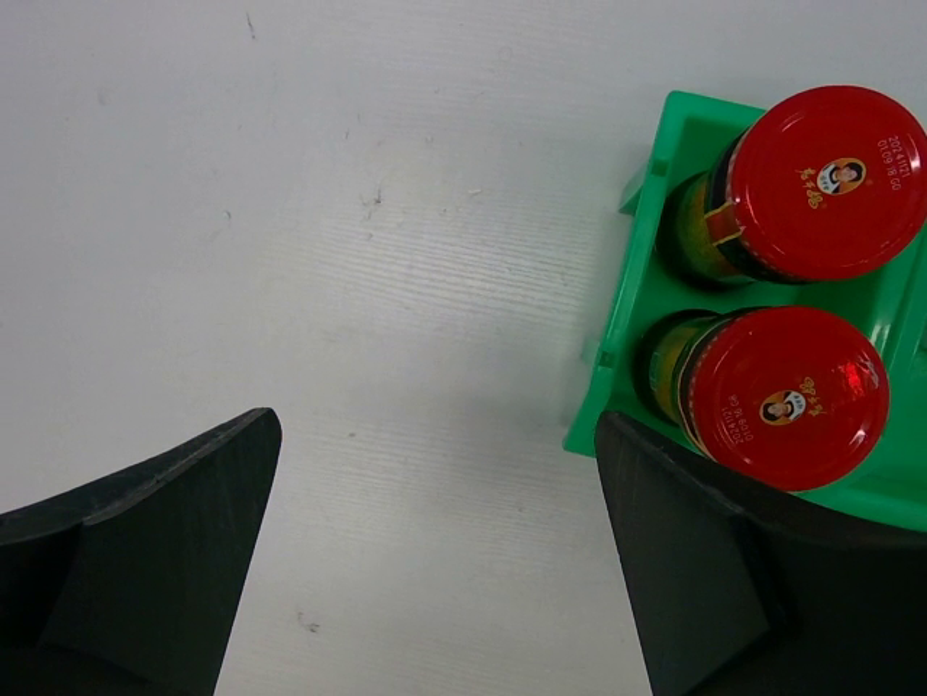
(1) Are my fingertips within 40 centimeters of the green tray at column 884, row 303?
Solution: yes
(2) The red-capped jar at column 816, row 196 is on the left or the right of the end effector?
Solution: Should be right.
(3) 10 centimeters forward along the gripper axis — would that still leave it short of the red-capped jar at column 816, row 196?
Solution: no
